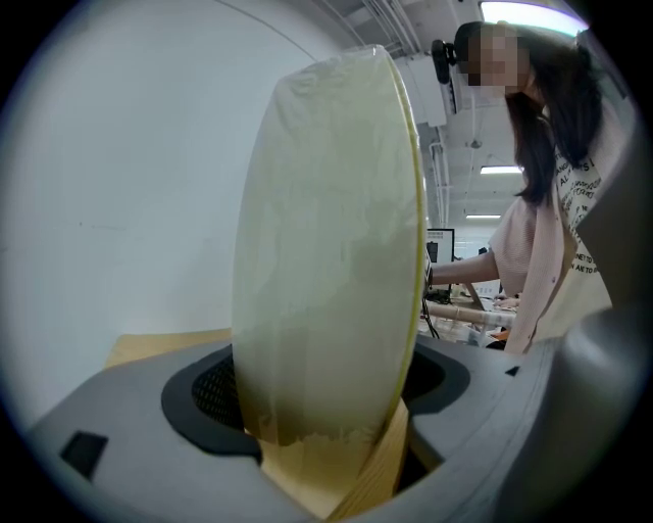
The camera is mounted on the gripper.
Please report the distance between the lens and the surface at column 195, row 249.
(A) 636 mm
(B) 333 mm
(B)
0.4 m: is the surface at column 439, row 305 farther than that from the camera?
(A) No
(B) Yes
(B)
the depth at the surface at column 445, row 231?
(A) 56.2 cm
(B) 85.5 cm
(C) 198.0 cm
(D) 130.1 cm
(B)
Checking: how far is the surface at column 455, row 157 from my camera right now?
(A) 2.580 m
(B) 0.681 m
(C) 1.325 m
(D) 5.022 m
(A)
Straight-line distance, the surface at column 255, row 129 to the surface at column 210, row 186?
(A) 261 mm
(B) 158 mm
(A)
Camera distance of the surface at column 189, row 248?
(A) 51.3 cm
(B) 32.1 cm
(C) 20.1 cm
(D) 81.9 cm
(B)
